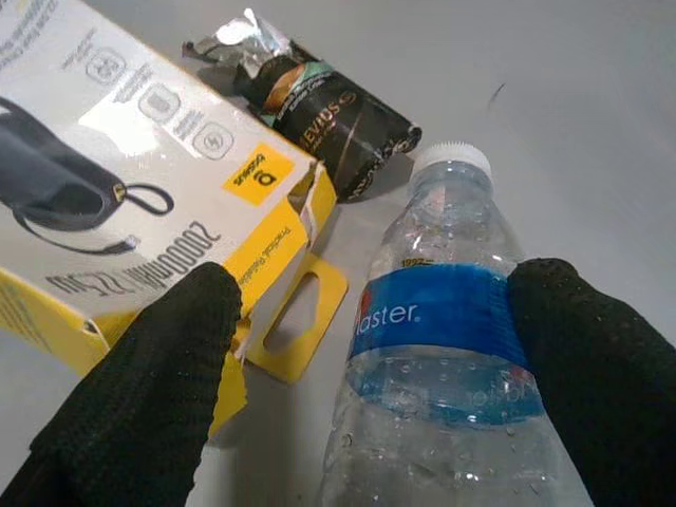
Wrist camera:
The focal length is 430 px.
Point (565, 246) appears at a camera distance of 7.5 in.
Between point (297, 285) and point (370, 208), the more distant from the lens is point (370, 208).
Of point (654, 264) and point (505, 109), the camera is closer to point (654, 264).
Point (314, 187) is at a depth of 6.1 in.
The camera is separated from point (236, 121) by 6.3 in.
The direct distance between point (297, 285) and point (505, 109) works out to 6.9 in.
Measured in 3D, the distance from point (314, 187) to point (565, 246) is 4.6 in.
